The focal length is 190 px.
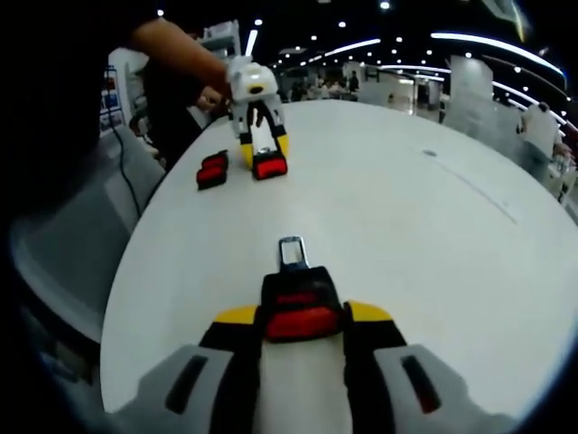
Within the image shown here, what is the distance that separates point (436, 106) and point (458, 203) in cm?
573.7

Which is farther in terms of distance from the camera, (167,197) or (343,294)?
(167,197)

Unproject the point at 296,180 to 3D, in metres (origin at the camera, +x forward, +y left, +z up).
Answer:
(0.277, -0.001, 0.061)

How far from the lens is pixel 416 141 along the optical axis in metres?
0.420

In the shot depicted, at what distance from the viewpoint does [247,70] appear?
216 millimetres

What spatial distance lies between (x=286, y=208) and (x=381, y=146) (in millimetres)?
303

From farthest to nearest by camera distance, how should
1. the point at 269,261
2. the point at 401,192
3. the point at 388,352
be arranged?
the point at 401,192
the point at 269,261
the point at 388,352

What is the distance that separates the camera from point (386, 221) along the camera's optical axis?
0.621 feet

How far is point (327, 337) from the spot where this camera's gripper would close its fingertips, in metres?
0.028

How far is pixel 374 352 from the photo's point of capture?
54 mm

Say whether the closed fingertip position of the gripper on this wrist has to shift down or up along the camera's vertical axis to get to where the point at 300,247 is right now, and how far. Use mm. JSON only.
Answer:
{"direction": "up", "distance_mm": 40}

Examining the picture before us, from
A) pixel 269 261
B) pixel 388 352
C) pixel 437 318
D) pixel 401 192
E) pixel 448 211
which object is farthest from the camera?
pixel 401 192

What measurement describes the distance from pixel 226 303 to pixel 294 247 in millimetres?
76

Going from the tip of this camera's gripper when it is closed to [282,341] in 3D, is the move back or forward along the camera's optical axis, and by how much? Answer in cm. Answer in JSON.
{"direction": "back", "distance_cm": 2.0}

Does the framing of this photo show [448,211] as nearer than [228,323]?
No

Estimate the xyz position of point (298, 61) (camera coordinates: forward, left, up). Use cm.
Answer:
(444.7, -6.8, 502.9)

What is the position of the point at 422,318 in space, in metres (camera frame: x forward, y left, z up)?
(0.105, -0.093, -0.072)

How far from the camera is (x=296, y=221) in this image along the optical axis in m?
0.205

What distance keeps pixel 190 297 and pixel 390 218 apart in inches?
8.51

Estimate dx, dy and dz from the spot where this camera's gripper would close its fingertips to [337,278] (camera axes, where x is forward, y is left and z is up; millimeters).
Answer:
(20, -29, 17)

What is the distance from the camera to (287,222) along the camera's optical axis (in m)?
0.204

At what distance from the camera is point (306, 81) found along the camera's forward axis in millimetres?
4679

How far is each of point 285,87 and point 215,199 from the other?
623.3 centimetres

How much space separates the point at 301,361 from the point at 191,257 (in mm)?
147

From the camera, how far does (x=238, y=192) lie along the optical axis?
26.8cm

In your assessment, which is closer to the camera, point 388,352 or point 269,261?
point 388,352

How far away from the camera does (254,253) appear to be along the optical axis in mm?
174
